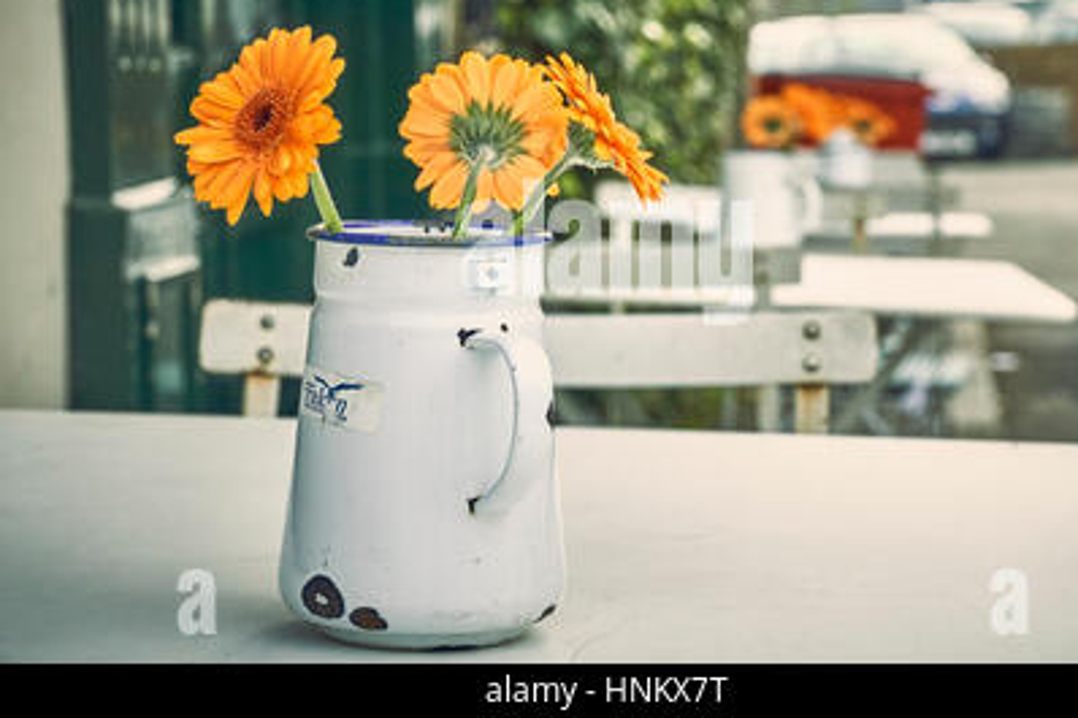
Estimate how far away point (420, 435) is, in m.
1.085
